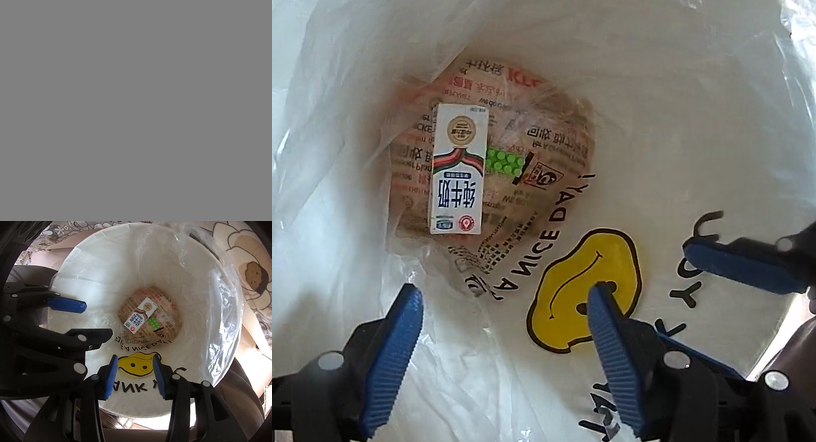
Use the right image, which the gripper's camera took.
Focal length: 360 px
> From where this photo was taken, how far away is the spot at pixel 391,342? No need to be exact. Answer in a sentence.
The distance from the camera to the spot at pixel 391,342 is 3 inches.
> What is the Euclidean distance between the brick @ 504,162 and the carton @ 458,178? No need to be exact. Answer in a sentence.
Measured in 3D, the distance from the brick @ 504,162 to the carton @ 458,178 is 2 inches.
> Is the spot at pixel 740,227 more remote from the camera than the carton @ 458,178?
nope
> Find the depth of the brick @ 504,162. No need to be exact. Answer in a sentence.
The camera sees the brick @ 504,162 at a depth of 14 inches.
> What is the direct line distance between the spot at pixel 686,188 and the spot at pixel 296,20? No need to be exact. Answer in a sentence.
The vector from the spot at pixel 686,188 to the spot at pixel 296,20 has a length of 9 inches.
